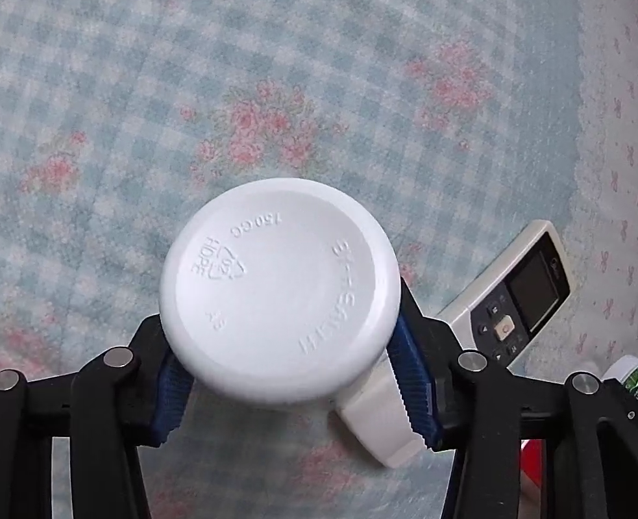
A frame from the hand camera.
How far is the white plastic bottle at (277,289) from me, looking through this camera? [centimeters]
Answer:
8.1
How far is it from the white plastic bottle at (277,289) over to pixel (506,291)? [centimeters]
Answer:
15.5
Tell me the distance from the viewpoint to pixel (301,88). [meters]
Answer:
0.165
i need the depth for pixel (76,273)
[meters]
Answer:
0.147
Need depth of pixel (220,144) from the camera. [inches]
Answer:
6.2
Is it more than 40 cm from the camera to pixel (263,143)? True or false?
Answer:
False.
